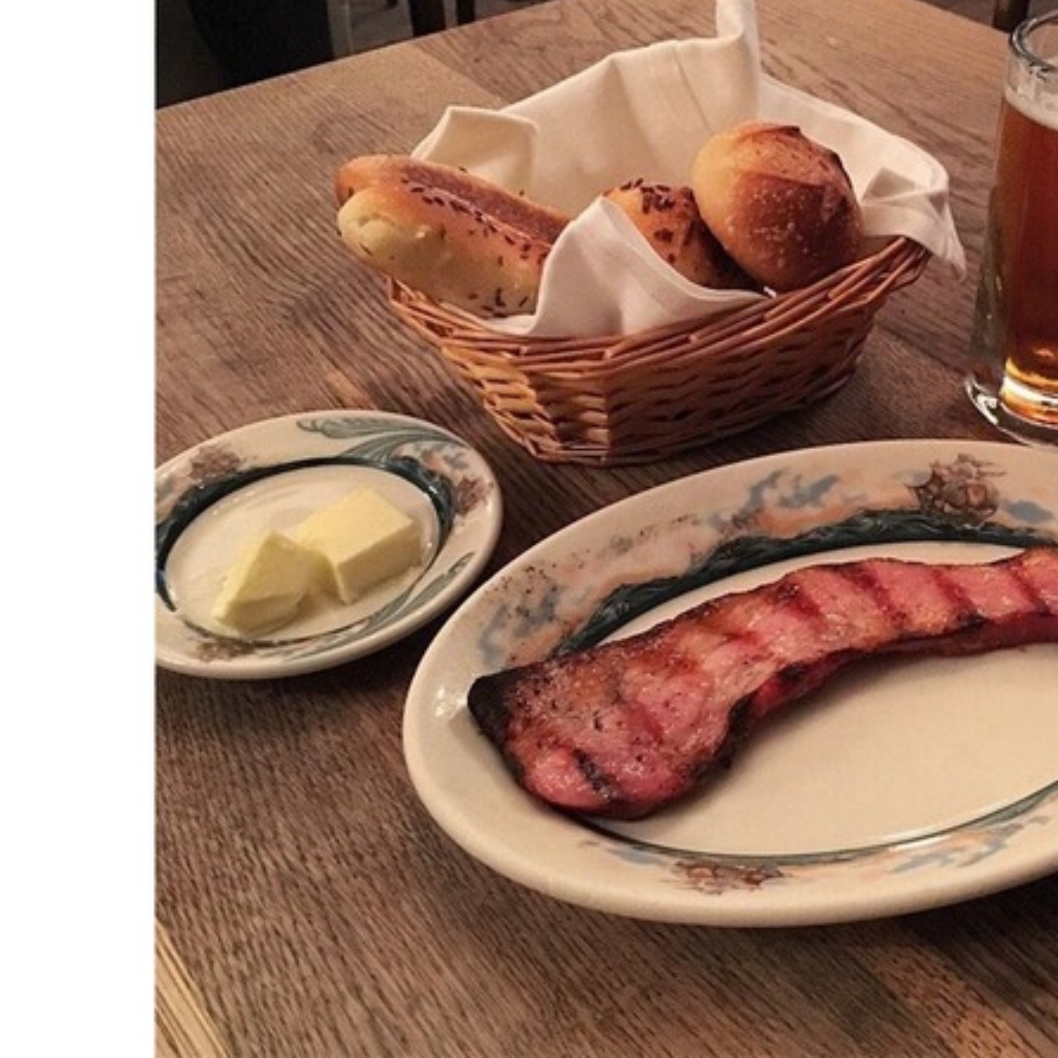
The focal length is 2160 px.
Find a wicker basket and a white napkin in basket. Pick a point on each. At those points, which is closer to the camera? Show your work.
Wicker basket: at (665, 368), depth ≈ 74.4 cm
White napkin in basket: at (660, 150), depth ≈ 86.8 cm
Depths: 74.4 < 86.8
Closer to the camera: wicker basket
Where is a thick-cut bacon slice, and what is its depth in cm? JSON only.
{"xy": [776, 660], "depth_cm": 65.3}
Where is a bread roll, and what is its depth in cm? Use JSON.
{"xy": [447, 233], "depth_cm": 75.5}
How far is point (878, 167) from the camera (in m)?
0.83
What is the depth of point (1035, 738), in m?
0.65
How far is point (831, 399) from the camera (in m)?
0.82
